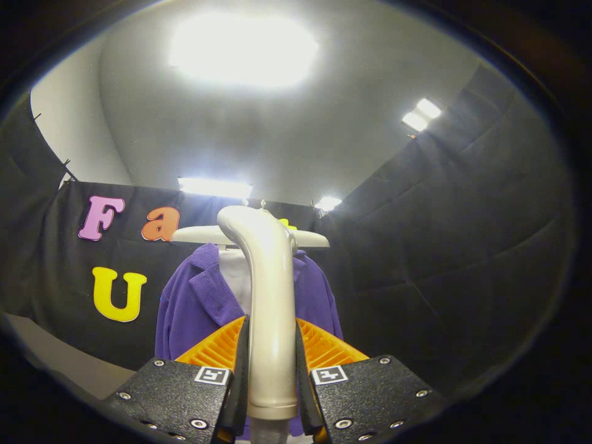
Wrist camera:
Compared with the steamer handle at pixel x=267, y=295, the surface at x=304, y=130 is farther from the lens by 1.8 metres.
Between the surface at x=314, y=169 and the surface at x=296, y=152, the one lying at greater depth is the surface at x=314, y=169.
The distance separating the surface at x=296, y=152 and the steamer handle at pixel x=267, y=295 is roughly 2.3 metres.
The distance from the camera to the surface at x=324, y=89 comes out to 1.4 metres.
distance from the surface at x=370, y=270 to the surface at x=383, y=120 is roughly 1.8 metres
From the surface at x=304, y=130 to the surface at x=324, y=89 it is 0.6 metres.
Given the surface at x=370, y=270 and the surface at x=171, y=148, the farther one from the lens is the surface at x=171, y=148.
